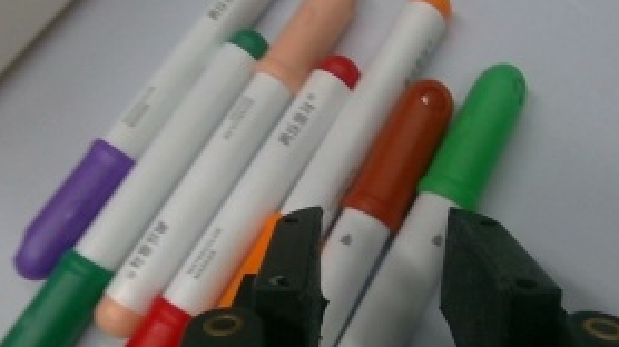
Input: How wide is the green cap seen at (482, 127) where the fingers would close on it?
Output: Around 1.5 cm.
Input: Give me the depth of the green cap seen at (482, 127).
Output: Around 13.7 cm.
